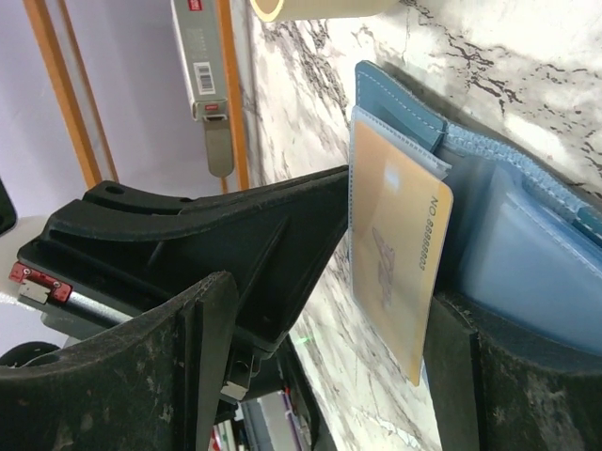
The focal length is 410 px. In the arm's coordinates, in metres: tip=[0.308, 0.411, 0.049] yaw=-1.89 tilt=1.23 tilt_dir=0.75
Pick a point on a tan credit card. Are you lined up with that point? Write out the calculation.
Tan credit card: pixel (401, 202)
Going straight down, the gripper lands at: (376, 268)
Offset right in the image ≈ 0.019 m
Offset up in the image ≈ 0.033 m
Image right, in the arm's axes = (cos(yaw), sin(yaw)) = (cos(-1.89), sin(-1.89)) = (-0.314, -0.949)
Image up, in the arm's axes = (-sin(yaw), cos(yaw)) = (0.949, -0.314)
Move = offset right × image right + offset up × image up = 0.019 × (-0.314, -0.949) + 0.033 × (0.949, -0.314) = (0.025, -0.028) m
Goal = tip + move = (0.308, 0.411) + (0.025, -0.028) = (0.333, 0.383) m
Length of the move = √(0.025² + (-0.028)²) = 0.038 m
Lined up (within 0.02 m)? 0.038 ≥ 0.02, so no
